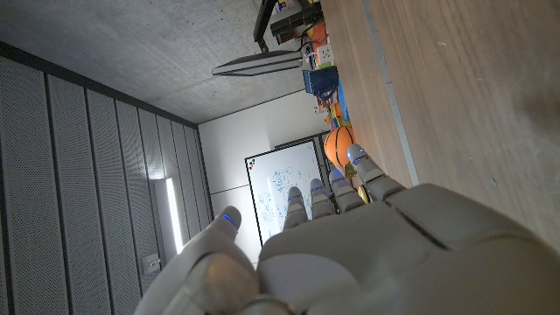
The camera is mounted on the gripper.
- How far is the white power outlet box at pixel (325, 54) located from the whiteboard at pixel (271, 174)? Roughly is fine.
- 1458mm
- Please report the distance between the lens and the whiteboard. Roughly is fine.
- 2078mm
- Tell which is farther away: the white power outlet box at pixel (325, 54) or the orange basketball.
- the white power outlet box
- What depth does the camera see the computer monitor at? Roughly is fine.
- 772mm
